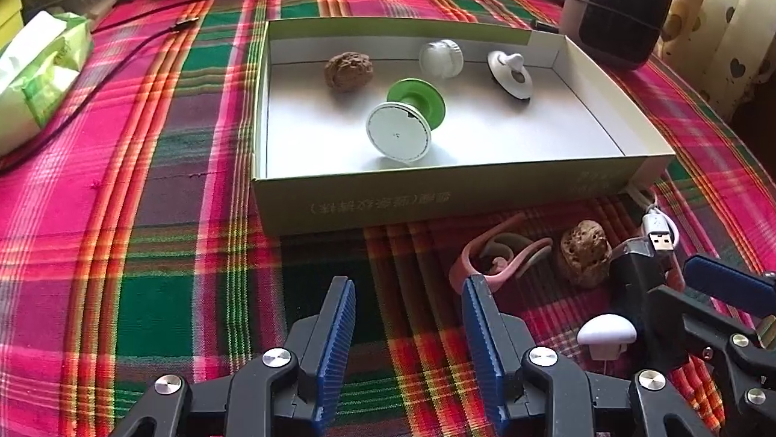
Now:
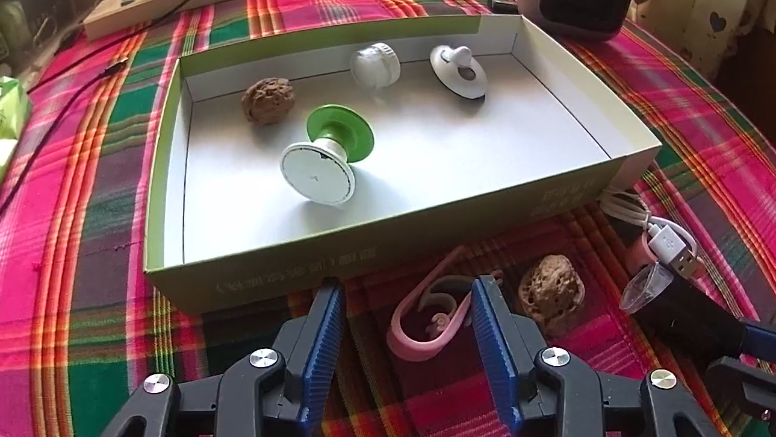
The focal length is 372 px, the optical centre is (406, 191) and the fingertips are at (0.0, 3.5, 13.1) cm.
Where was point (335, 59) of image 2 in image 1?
[404, 48]
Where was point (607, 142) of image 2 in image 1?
[627, 148]
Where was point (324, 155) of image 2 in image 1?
[411, 115]
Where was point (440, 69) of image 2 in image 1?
[496, 70]
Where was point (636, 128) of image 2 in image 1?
[655, 139]
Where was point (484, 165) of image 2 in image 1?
[529, 152]
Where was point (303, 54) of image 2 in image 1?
[377, 38]
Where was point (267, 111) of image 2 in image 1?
[349, 79]
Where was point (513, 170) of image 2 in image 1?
[555, 154]
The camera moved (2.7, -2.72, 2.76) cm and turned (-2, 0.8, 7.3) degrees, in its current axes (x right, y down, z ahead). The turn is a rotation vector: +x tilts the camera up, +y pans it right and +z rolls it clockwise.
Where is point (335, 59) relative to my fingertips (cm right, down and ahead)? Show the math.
Match in image 1: (404, 48)
Lens distortion: too large to triangulate
Depth by eye ≈ 22.3 cm
Right of the camera ≈ -4.6 cm
Down from the camera ≈ -8.4 cm
From the fingertips = (right, down, depth) - fingertips = (-4.6, -8.4, 22.3) - (0.0, 3.5, 13.1) = (-4.6, -11.9, 9.2) cm
Would the fingertips close on that exact spot? no
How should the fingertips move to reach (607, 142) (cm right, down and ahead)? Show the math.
Match in image 1: (627, 148)
Lens distortion: too large to triangulate
Depth by eye ≈ 20.4 cm
Right of the camera ≈ 12.4 cm
Down from the camera ≈ -3.0 cm
From the fingertips = (right, down, depth) - fingertips = (12.4, -3.0, 20.4) - (0.0, 3.5, 13.1) = (12.4, -6.5, 7.3) cm
Would the fingertips close on that exact spot? no
